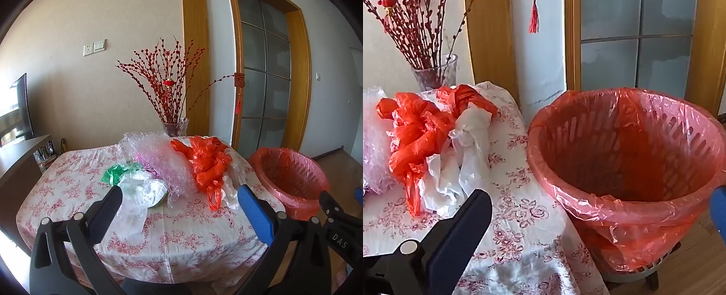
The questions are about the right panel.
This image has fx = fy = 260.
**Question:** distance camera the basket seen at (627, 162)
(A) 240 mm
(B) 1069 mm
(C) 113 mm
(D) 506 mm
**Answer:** D

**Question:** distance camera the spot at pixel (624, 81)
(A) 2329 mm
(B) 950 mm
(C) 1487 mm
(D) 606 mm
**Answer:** C

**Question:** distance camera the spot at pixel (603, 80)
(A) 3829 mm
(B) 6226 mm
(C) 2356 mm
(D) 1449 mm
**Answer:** D

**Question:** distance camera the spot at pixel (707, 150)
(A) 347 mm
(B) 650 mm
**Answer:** A

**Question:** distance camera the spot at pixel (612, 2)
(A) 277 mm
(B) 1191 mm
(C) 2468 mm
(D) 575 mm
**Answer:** B

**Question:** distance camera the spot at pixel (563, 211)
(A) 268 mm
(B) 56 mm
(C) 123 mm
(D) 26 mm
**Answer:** A

